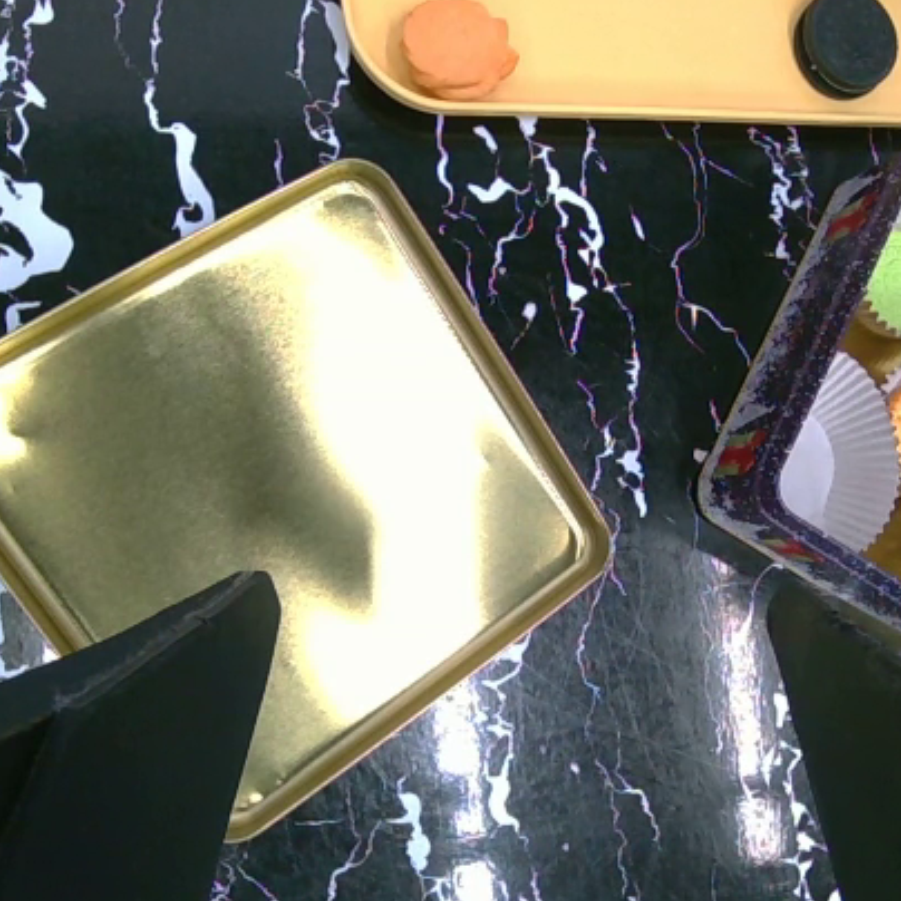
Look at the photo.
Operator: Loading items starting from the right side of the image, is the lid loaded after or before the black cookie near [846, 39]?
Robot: after
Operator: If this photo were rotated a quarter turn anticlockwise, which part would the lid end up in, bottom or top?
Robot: bottom
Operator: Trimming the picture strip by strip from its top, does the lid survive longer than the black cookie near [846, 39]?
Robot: yes
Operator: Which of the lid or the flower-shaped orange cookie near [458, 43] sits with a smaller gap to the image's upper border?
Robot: the flower-shaped orange cookie
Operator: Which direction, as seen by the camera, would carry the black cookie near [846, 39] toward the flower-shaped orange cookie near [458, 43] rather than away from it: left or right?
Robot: left
